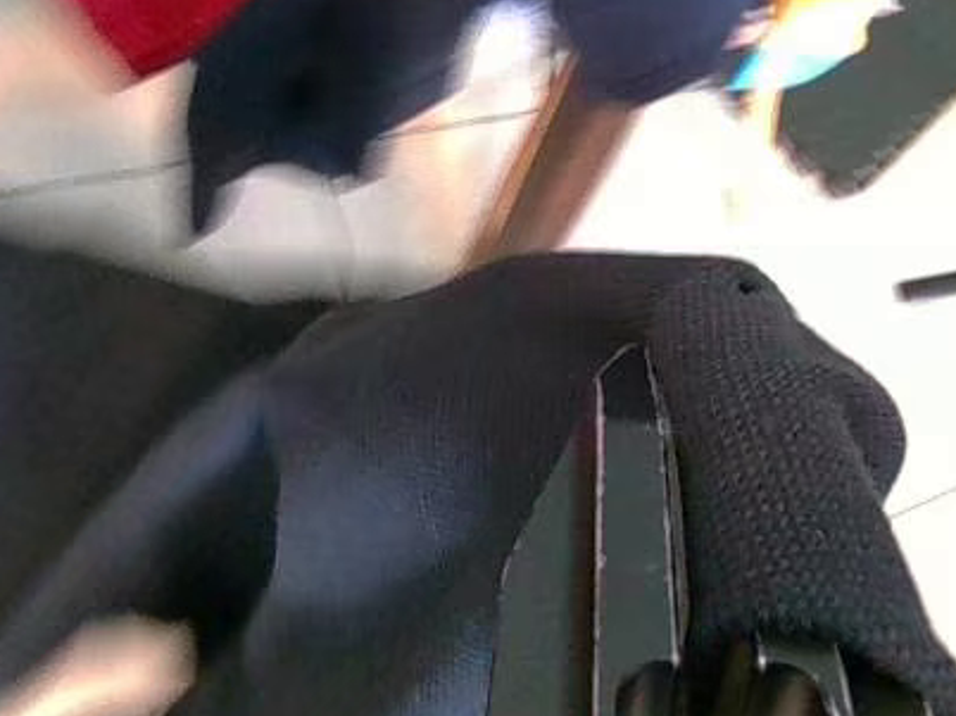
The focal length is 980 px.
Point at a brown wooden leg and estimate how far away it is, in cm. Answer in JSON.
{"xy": [550, 179], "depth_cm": 64.0}
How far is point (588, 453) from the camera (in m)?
0.078
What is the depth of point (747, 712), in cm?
6.1
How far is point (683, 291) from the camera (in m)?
0.105
